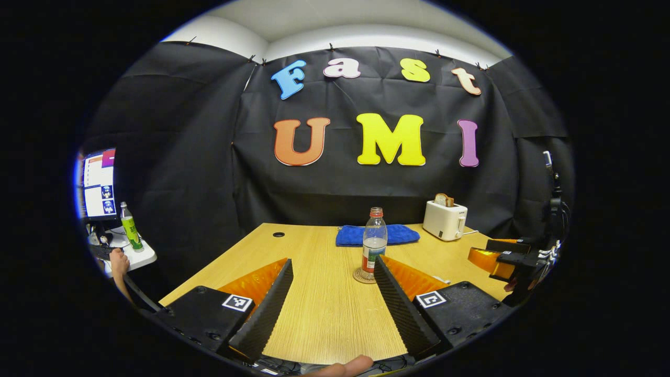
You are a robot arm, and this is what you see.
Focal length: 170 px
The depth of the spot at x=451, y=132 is 659 millimetres.
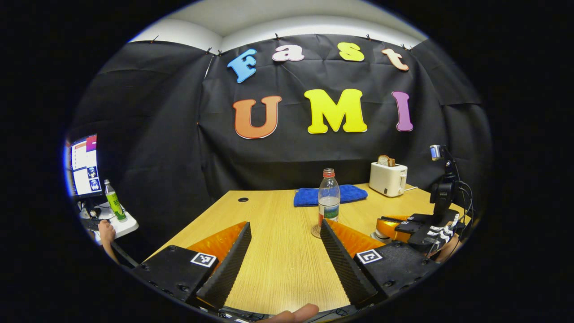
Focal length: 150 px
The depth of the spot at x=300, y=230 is 388 millimetres.
